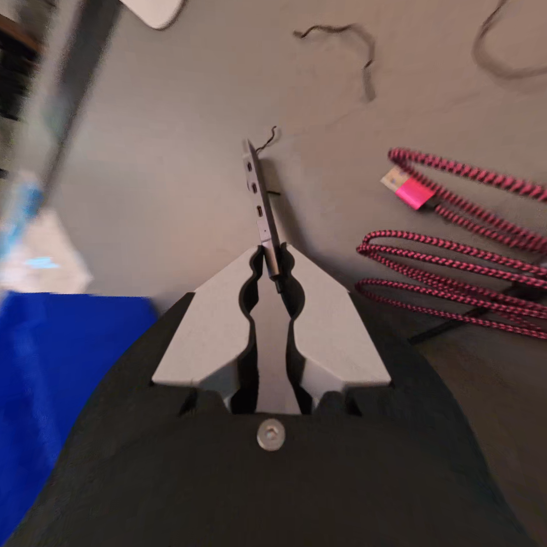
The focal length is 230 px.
distant one of the hub located at (260, 204), the spot at (119, 44):
the spot at (119, 44)
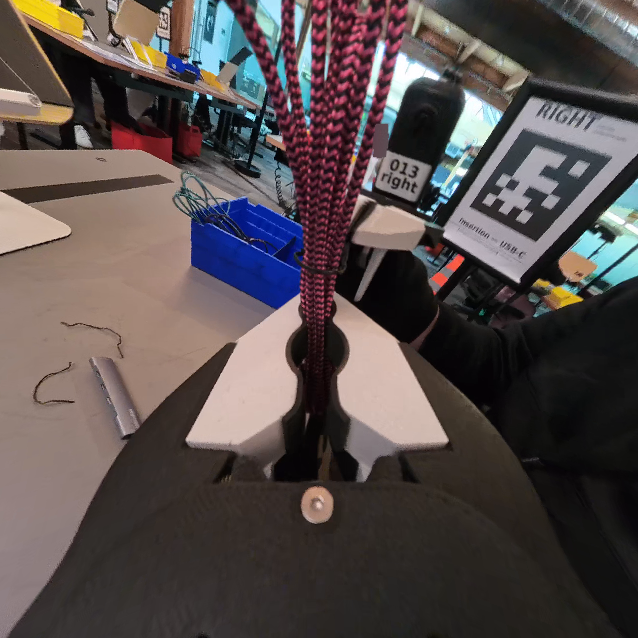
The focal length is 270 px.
distant one of the grey table located at (121, 276), the spot at (105, 108):
the spot at (105, 108)
